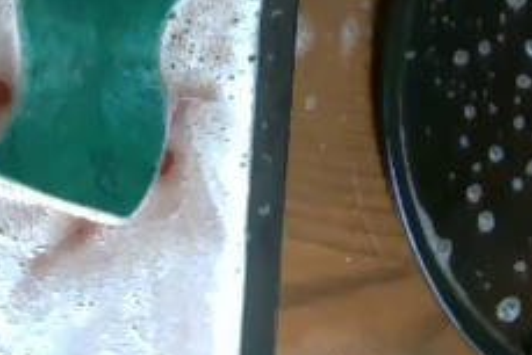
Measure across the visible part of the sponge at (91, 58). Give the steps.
Physical size ≈ 5.7 cm
Edges: (22, 43), (160, 74)
Size in the image = sqrt((160 - 22)^2 + (74 - 43)^2) = 141 px
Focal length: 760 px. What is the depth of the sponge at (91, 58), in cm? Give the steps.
Distance = focal length * physical size / size in the image = 760 * 5.7 / 141 = 30.7 cm
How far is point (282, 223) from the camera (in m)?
0.337
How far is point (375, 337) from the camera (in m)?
0.365
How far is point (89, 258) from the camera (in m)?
0.322
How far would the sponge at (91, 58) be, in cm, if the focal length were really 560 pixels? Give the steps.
Distance = focal length * physical size / size in the image = 560 * 5.7 / 141 = 22.6 cm
